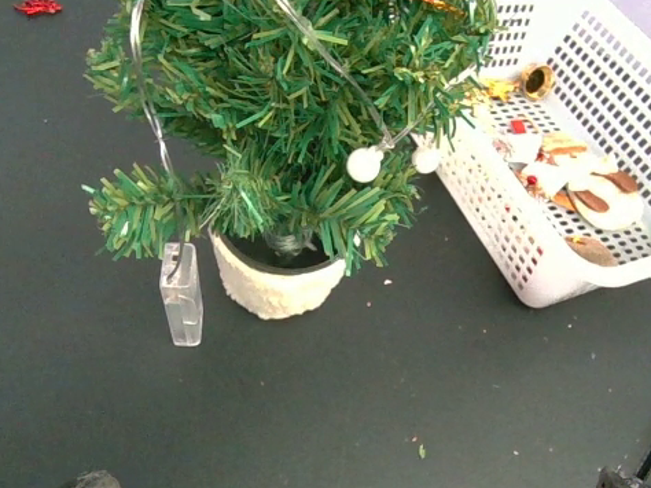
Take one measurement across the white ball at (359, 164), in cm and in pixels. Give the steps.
True size ≈ 1.5 cm
Opposite edges: (346, 164), (381, 164)
Size in pixels = 381 - 346 = 35 px
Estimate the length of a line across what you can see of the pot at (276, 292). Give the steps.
True size ≈ 7.6 cm
Opposite edges: (220, 273), (328, 294)
Size in pixels = sqrt((328 - 220)^2 + (294 - 273)^2) = 110 px
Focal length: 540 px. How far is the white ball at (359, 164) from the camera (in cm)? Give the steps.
Distance from the camera = focal length * true size / size in pixels = 540 * 1.5 / 35 = 23.1 cm
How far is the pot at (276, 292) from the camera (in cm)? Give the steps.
Distance from the camera = focal length * true size / size in pixels = 540 * 7.6 / 110 = 37.3 cm
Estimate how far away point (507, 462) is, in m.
0.377
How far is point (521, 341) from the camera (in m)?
0.433
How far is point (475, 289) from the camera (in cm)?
45.0
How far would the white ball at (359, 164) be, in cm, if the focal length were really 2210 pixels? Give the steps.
Distance from the camera = focal length * true size / size in pixels = 2210 * 1.5 / 35 = 94.7 cm
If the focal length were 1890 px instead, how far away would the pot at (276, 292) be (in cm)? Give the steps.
Distance from the camera = focal length * true size / size in pixels = 1890 * 7.6 / 110 = 130.6 cm
